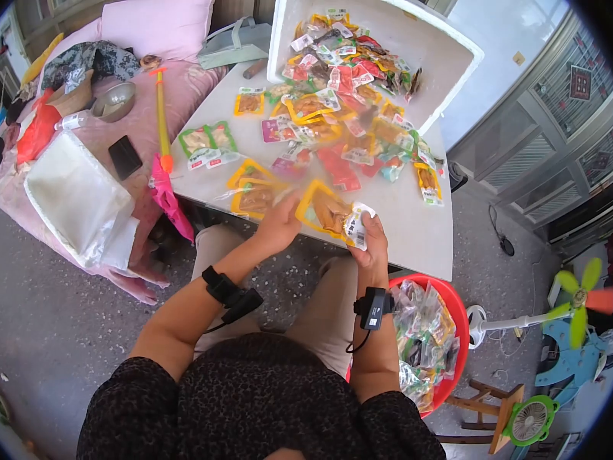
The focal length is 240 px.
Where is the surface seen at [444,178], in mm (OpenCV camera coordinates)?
(452, -166, 657)

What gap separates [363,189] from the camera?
21.67 inches

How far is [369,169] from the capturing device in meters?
0.568

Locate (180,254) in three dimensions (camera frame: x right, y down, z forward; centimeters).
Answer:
(-50.2, 9.8, 84.1)

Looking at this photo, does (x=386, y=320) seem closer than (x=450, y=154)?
Yes

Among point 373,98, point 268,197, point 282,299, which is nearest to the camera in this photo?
point 268,197

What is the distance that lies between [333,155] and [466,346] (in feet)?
3.381

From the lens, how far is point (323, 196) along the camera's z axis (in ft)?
1.334

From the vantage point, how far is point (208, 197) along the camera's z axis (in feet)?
1.520

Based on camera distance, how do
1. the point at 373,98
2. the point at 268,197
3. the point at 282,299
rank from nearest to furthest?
the point at 268,197
the point at 373,98
the point at 282,299

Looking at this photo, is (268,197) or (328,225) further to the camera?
(268,197)

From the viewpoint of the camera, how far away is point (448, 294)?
0.863 metres

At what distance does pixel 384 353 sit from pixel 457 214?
4.070 feet

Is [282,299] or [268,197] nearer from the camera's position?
[268,197]

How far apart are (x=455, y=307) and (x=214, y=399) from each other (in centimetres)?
103.2

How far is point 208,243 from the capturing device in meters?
0.461

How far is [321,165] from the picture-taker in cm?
55.0

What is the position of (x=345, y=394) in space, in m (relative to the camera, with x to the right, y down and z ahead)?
(0.051, 0.198, 0.230)

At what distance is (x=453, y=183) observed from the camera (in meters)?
1.112

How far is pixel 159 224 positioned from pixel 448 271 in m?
0.887

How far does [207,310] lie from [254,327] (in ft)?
0.745

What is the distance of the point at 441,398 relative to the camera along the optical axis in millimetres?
705

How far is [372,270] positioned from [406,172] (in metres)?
0.348
